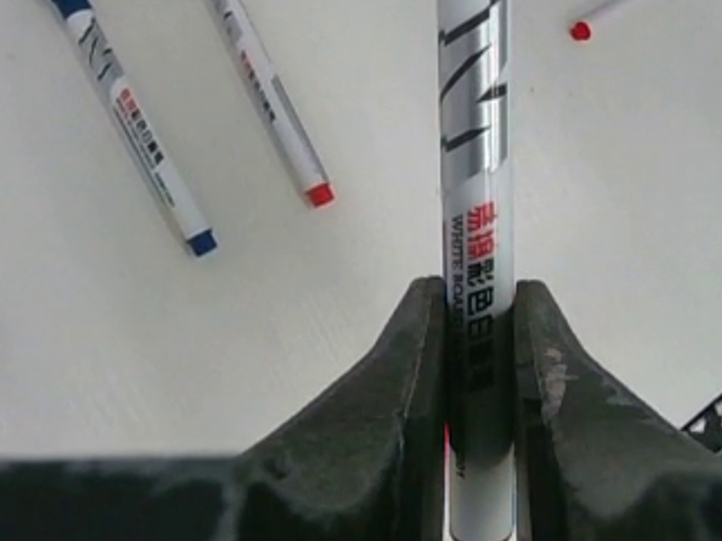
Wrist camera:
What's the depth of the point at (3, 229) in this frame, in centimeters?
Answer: 32.0 centimeters
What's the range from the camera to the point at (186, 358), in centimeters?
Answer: 33.4 centimeters
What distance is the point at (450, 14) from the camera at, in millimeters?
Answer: 107 millimeters
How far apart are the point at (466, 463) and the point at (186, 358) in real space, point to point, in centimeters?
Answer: 21.8 centimeters
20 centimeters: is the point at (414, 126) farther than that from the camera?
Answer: yep
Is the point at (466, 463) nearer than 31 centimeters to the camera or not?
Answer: yep
